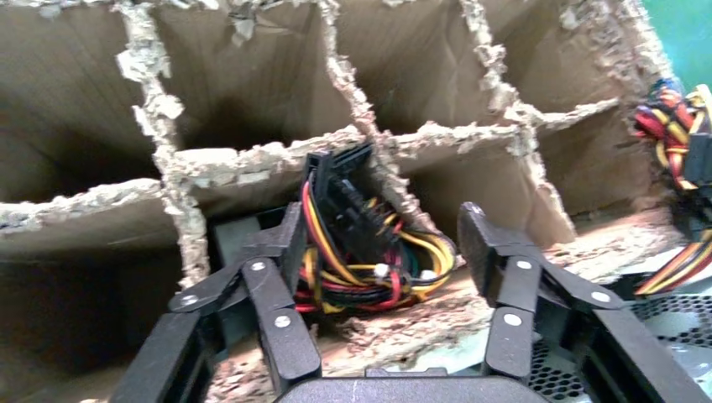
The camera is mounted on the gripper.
Prompt: For this image, determine the depth of the power supply seen at (369, 260). (Unit: inches) Leave out the unit. Write 'not visible' for anything that's not in the picture.
Response: 6.6

